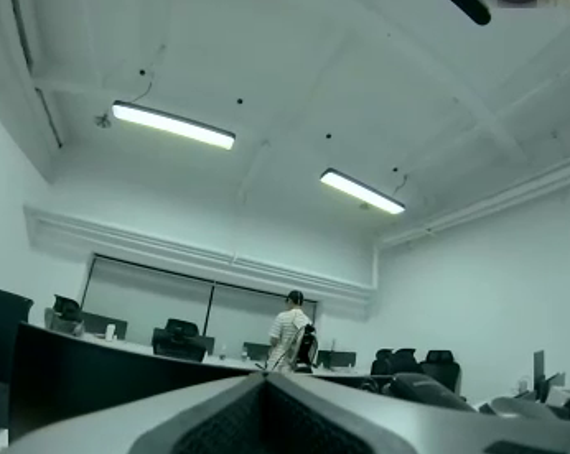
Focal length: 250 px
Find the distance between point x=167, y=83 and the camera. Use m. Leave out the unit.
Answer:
2.3
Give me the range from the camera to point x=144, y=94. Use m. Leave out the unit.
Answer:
2.3
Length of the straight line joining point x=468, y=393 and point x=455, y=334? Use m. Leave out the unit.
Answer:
0.8
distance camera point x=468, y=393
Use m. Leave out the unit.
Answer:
2.3
